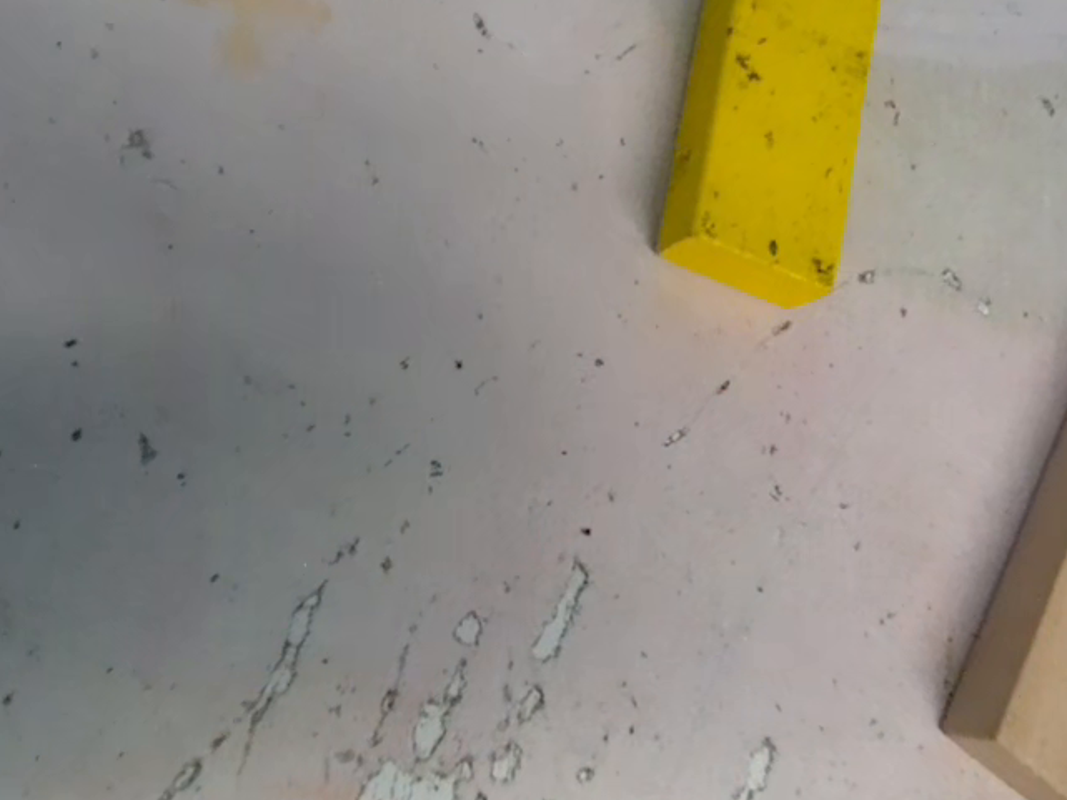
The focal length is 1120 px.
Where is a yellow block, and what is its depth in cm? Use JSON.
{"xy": [753, 222], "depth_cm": 19.4}
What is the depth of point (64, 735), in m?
0.16
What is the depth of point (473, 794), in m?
0.18
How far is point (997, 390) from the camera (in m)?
0.23
